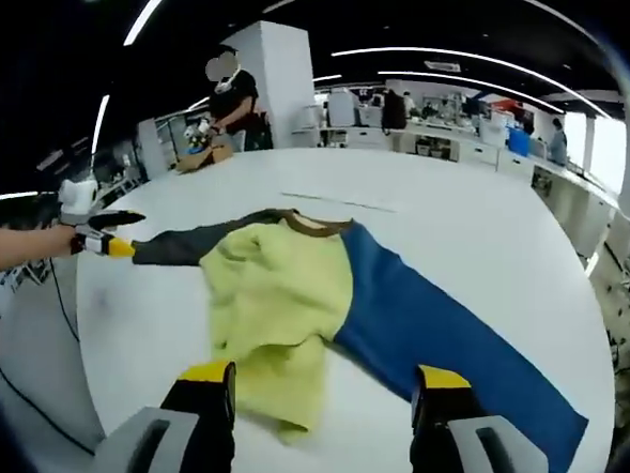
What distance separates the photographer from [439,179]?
59.6cm

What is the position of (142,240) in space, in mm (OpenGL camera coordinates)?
(-452, 4, -471)

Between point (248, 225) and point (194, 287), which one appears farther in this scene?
point (248, 225)

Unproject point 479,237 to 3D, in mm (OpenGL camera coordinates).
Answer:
(292, 7, -326)

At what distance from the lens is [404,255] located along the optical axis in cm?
30.7

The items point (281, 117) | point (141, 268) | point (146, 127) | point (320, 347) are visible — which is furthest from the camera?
point (146, 127)

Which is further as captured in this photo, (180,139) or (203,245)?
(180,139)

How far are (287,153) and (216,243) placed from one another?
0.84m

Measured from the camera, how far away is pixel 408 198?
478 millimetres

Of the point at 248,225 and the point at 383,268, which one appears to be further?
the point at 248,225

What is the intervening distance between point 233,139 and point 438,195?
1393 millimetres

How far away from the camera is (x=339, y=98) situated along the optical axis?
2.08 meters

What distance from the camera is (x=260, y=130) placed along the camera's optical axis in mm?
1503

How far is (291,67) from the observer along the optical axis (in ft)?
7.92

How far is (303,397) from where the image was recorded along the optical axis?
0.15 m

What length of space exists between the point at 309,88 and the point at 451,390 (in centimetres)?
349.3

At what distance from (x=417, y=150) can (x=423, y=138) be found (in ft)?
0.97

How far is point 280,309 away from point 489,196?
607 millimetres

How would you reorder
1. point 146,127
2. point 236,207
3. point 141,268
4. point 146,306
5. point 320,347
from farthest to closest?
point 146,127, point 236,207, point 141,268, point 146,306, point 320,347

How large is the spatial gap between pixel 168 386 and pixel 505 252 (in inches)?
19.96

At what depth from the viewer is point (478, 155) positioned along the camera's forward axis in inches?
62.12

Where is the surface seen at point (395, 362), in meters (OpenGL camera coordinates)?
(0.072, -0.110, -0.170)

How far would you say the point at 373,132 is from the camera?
203.5 centimetres
